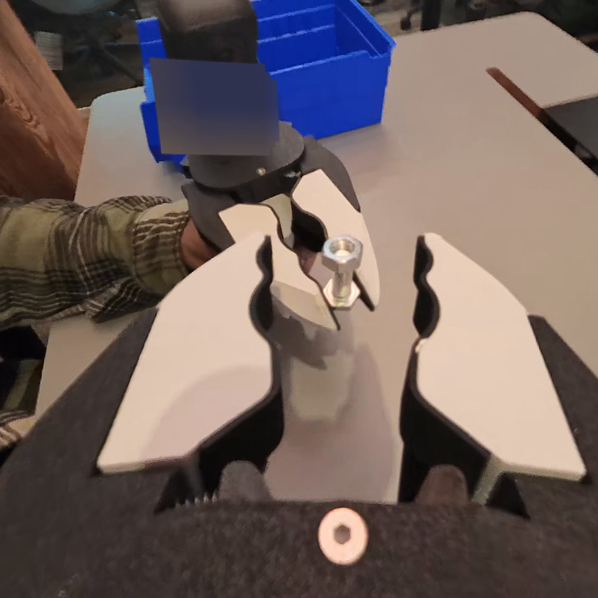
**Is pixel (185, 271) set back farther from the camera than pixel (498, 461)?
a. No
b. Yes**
b

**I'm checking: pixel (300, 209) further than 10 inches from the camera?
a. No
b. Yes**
a

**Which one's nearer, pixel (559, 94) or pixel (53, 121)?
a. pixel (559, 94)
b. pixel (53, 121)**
a

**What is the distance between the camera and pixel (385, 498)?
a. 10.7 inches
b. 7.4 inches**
a

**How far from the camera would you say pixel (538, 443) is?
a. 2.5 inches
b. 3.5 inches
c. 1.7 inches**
a

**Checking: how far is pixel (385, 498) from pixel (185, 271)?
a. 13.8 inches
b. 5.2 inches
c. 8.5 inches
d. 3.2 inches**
c

